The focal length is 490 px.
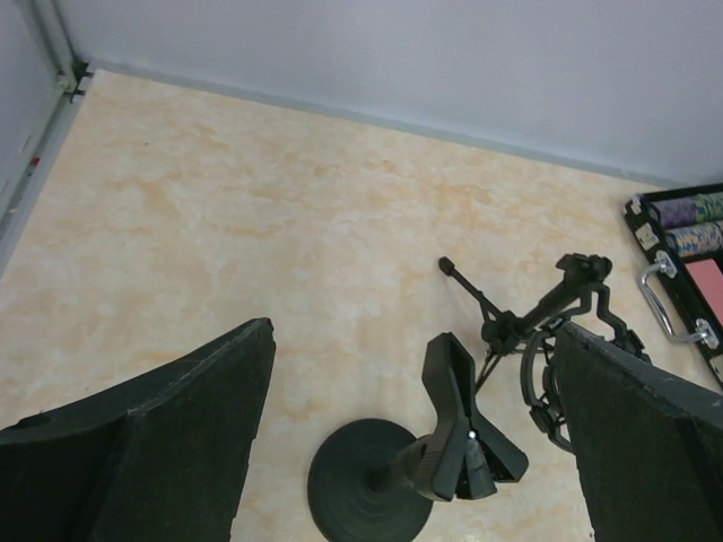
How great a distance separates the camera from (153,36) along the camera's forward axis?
1.880ft

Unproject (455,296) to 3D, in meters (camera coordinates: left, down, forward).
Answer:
(-0.105, 0.028, 0.530)

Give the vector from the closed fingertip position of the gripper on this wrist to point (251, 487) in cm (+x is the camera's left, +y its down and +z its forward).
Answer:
(10.4, 15.8, 25.9)

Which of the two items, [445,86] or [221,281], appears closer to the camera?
[221,281]

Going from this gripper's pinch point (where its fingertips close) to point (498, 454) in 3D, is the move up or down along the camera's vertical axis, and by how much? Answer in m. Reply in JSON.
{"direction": "down", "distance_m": 0.069}

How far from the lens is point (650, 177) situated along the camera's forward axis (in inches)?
27.59

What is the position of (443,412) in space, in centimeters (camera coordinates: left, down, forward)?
(-4.2, 7.1, 24.3)

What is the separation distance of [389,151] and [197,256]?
264 mm

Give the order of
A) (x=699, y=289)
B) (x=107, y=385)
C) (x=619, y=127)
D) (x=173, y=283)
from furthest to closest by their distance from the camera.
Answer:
(x=619, y=127)
(x=699, y=289)
(x=173, y=283)
(x=107, y=385)

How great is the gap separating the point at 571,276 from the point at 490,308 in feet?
0.486

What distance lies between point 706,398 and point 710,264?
0.652m

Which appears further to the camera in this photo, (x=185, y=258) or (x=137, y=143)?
(x=137, y=143)

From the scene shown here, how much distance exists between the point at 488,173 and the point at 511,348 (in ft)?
0.885

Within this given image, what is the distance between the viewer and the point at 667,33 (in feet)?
1.680

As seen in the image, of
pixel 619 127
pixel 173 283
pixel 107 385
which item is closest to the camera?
pixel 107 385

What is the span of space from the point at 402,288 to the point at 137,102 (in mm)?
364

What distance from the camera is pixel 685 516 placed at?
0.235 ft

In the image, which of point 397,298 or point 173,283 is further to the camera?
point 397,298

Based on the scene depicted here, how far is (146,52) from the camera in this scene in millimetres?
592

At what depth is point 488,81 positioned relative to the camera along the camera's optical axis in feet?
1.933

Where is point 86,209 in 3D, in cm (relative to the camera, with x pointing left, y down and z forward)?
(26.4, -6.0, 49.7)

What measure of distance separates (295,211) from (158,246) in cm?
14.0

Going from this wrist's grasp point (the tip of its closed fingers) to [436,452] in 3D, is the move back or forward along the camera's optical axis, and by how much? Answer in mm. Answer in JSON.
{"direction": "forward", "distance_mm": 81}

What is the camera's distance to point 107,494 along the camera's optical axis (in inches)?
2.91

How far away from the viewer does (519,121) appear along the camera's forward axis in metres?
0.642

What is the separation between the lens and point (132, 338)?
0.447m

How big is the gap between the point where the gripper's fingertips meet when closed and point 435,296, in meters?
0.383
